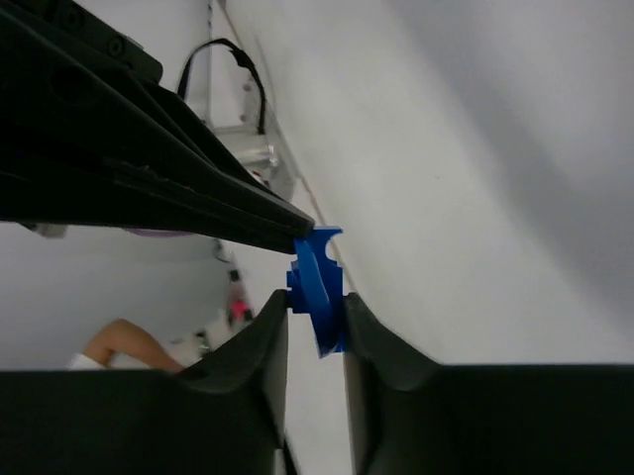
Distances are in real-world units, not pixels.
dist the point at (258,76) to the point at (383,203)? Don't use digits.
twenty-eight centimetres
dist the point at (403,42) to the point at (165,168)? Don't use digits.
twenty-four centimetres
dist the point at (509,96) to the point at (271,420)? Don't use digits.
twenty-one centimetres
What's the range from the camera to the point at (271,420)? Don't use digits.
eight centimetres
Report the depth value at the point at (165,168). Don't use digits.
eleven centimetres
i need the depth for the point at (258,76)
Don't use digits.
fifty-one centimetres
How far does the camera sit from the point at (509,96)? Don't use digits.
twenty-one centimetres
